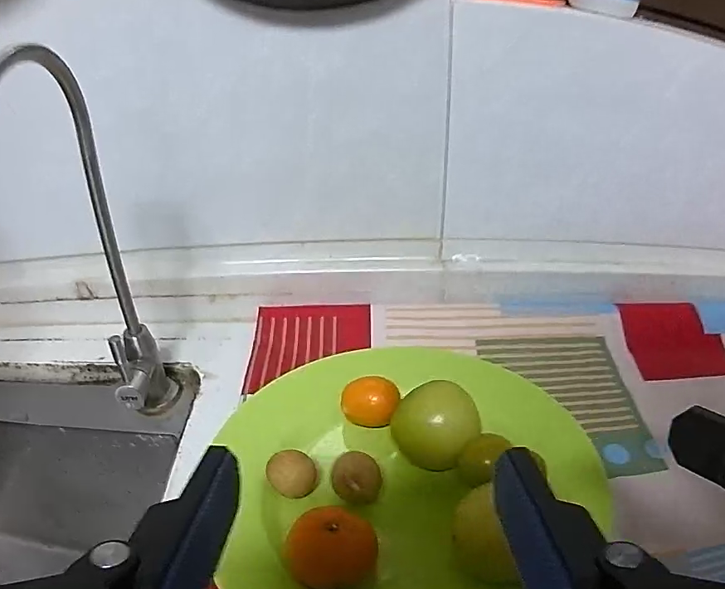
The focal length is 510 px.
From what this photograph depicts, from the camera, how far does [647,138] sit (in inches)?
13.60

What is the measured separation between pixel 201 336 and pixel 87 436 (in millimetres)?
124

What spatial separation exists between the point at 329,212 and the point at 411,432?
0.629 ft

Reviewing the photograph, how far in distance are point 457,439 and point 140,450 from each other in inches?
8.49

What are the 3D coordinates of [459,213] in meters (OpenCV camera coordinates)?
(0.074, -0.063, 0.385)

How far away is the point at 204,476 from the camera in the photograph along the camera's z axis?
0.099m

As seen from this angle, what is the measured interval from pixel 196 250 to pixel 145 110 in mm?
122

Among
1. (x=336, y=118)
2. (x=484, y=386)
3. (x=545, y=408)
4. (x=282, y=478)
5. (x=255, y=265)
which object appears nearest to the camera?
(x=282, y=478)

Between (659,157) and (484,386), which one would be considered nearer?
(484,386)

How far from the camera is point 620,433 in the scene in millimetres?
293

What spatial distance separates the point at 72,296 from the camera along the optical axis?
402 millimetres

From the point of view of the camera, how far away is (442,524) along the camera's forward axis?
24.2 centimetres

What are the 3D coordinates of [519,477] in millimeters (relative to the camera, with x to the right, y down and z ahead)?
(33, 38, 100)

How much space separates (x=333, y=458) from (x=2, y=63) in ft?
0.865

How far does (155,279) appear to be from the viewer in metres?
0.400

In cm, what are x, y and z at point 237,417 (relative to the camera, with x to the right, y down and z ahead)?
(-7.5, 7.3, 29.1)

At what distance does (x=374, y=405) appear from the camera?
11.37 inches

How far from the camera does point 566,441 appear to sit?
10.68 inches

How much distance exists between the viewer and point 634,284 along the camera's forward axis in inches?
15.59

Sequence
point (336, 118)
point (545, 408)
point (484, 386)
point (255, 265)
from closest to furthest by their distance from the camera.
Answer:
point (545, 408), point (484, 386), point (336, 118), point (255, 265)

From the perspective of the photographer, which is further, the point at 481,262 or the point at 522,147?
the point at 481,262

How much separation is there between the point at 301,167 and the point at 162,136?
0.109 meters

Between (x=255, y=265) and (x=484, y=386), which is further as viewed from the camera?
(x=255, y=265)
